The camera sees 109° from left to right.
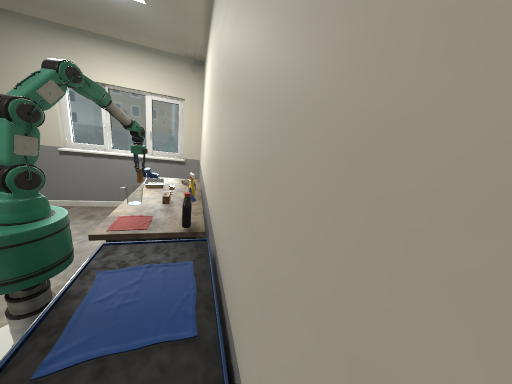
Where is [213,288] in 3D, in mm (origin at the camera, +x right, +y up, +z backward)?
(-150, -341, -653)

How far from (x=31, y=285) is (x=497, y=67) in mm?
1351

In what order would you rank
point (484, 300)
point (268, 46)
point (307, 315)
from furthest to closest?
point (268, 46) → point (307, 315) → point (484, 300)

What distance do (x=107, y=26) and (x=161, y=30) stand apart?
78.0 centimetres

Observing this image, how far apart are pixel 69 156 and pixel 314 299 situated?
4256 mm

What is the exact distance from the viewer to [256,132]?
359 mm

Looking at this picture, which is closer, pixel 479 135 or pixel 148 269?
pixel 479 135

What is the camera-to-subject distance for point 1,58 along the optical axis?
2495 mm

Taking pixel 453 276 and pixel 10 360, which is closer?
pixel 453 276

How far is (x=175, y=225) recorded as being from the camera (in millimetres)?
1235

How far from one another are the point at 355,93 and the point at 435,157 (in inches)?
2.98

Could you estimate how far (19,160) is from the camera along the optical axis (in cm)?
75.5

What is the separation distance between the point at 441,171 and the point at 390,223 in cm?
3.7

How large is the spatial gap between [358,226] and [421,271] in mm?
42

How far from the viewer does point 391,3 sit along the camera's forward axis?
116mm

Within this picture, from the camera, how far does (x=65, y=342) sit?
443 millimetres

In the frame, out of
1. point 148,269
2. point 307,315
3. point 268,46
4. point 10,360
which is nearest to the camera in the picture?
point 307,315

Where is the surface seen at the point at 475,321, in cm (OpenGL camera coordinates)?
(9.1, -5.4, -7.7)

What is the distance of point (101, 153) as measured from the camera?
3.08 metres

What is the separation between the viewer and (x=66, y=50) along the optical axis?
2.66 meters

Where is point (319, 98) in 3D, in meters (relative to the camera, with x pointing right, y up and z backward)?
(0.062, 0.091, -0.180)

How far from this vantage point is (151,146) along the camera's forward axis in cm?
337.8

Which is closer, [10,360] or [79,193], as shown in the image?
[10,360]
